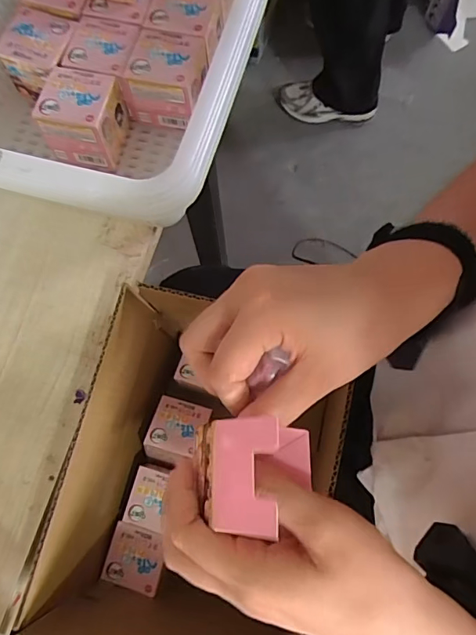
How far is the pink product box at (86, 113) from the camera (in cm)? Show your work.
Edges: (81, 70), (82, 167)
Real size ≈ 9.1 cm
Size in the image = √((82 - 81)² + (167 - 70)²) = 97 px
Focal length ≈ 460 px
Distance = focal length × real size / size in the image = 460 × 9.1 / 97 = 43.2 cm
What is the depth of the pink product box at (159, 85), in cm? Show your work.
Edges: (179, 35), (149, 123)
Real size ≈ 8.9 cm
Size in the image = √((179 - 149)² + (123 - 35)²) = 93 px
Distance = focal length × real size / size in the image = 460 × 8.9 / 93 = 44.0 cm
